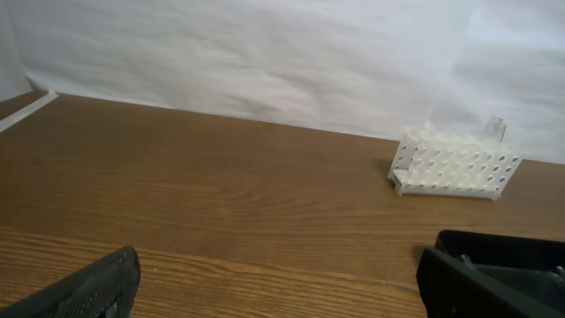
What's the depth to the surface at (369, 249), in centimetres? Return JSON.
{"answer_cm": 34.8}
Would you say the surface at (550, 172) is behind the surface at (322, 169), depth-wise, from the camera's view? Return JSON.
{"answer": true}
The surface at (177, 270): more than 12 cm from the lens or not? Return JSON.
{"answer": true}
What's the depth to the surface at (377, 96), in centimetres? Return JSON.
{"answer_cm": 59.7}
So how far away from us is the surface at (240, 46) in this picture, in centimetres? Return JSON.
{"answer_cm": 56.5}
